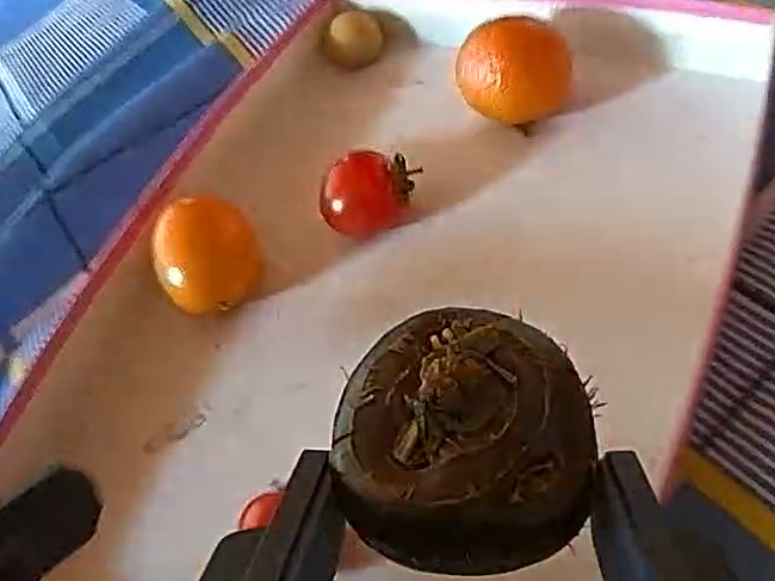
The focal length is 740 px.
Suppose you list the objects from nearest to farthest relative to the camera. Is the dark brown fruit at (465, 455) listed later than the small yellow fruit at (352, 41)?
no

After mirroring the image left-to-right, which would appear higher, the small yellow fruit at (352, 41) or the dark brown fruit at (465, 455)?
the small yellow fruit

